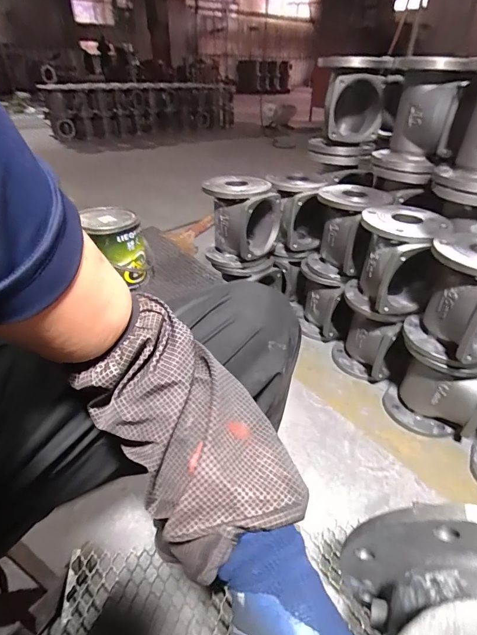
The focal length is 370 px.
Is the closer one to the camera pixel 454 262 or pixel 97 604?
pixel 97 604

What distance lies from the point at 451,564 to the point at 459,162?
2.708ft

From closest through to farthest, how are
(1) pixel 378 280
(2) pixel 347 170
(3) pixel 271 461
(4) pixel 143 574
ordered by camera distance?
(3) pixel 271 461
(4) pixel 143 574
(1) pixel 378 280
(2) pixel 347 170

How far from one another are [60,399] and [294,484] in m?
0.233

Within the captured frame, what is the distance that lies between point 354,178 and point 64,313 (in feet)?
3.386

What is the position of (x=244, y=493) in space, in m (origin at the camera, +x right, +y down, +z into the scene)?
(0.005, 0.124, 0.248)

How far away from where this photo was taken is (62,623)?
19.43 inches

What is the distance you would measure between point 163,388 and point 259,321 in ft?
0.454

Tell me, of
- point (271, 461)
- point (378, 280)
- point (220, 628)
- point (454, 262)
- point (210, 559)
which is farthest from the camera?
point (378, 280)

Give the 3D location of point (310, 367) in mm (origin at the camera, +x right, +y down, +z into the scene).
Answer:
(196, 139, 993)

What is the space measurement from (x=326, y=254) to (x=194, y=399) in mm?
800

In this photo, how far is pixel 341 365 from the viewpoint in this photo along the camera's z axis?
0.995 metres

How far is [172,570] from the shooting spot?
0.567 meters

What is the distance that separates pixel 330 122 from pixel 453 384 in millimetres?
745

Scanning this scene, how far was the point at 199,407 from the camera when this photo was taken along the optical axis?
0.285 m

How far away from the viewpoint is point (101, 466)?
1.321 ft

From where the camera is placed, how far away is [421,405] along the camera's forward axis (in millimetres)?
801

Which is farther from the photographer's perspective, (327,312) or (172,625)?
(327,312)

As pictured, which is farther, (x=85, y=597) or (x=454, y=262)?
(x=454, y=262)

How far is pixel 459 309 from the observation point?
0.662 metres

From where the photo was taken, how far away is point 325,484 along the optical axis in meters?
0.696

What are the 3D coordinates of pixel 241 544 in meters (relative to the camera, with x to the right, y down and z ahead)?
(0.002, 0.150, 0.232)

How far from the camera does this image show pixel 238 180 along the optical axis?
101.3 cm
